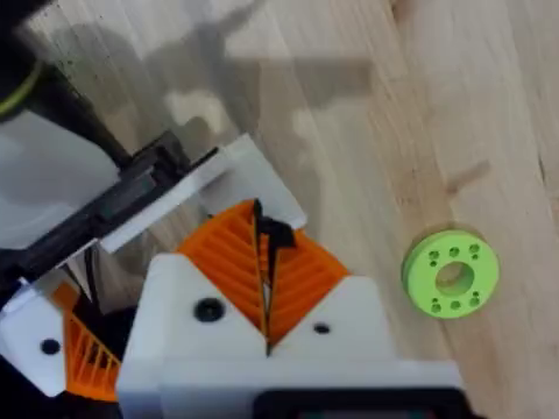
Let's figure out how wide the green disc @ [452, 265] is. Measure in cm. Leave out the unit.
8.7

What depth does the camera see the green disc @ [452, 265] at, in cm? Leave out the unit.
42.1

